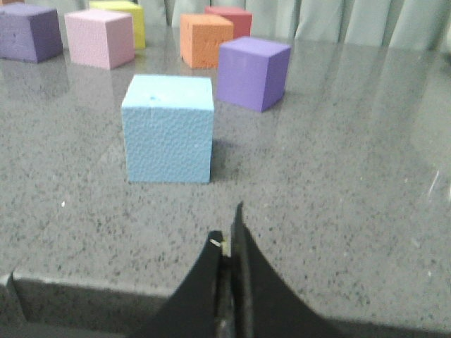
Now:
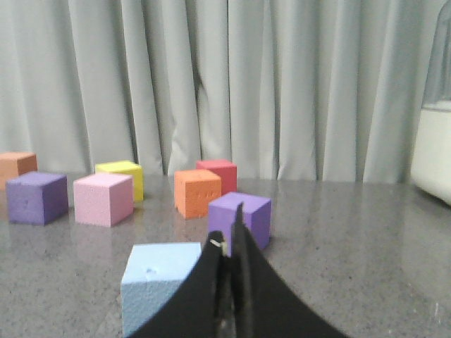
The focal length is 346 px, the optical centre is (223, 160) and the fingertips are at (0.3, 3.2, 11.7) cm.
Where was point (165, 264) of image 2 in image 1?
[170, 94]
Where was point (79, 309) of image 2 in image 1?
[79, 140]
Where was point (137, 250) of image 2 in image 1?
[139, 79]
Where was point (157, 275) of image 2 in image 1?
[162, 103]
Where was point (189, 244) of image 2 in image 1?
[198, 79]
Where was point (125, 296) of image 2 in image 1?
[127, 121]
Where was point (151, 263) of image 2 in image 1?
[155, 92]
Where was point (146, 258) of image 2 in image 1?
[149, 86]
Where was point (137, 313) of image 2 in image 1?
[141, 140]
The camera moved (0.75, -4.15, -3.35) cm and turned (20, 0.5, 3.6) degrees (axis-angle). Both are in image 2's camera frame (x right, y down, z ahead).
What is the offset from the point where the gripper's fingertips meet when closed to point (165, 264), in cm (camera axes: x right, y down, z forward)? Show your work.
Same point in image 1: (170, 94)
Lens distortion: small
With the camera's turn undone = (170, 94) rotated by (-20, -0.5, -3.6) degrees = (167, 220)
Shift in y = 220 - 264 = -44 px
Pixels from centre = 220 - 160 = 60 px
Depth = (focal length * move down - pixels from centre * move ahead) / shift = (346 * (-4.15) - 60 * (-3.35)) / (-44) = (-1435.9 - (-201)) / (-44) = -1234.9 / (-44) = 28.1 cm
Right of the camera = (x - centre x) * depth / focal length = (165 - 223) * 28.1 / 346 = -4.7 cm
Down from the camera = (y - centre y) * depth / focal length = (264 - 160) * 28.1 / 346 = 8.4 cm
From the fingertips = (right, down, depth) - fingertips = (-4.7, 8.4, 28.1) - (0.3, 3.2, 11.7) = (-5.0, 5.2, 16.4) cm
If I closed now, would that point be between the fingertips? no
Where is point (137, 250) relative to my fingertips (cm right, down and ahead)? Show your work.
Same point in image 1: (139, 79)
Lens distortion: small
With the camera's turn undone = (139, 79) rotated by (-20, -0.5, -3.6) degrees = (136, 207)
Shift in y = 207 - 250 = -43 px
Pixels from centre = 207 - 160 = 47 px
Depth = (focal length * move down - pixels from centre * move ahead) / shift = (346 * (-4.15) - 47 * (-3.35)) / (-43) = (-1435.9 - (-157.45)) / (-43) = -1278.45 / (-43) = 29.7 cm
Right of the camera = (x - centre x) * depth / focal length = (137 - 223) * 29.7 / 346 = -7.4 cm
Down from the camera = (y - centre y) * depth / focal length = (250 - 160) * 29.7 / 346 = 7.7 cm
From the fingertips = (right, down, depth) - fingertips = (-7.4, 7.7, 29.7) - (0.3, 3.2, 11.7) = (-7.7, 4.5, 18.0) cm
If I closed now, would that point be between the fingertips? no
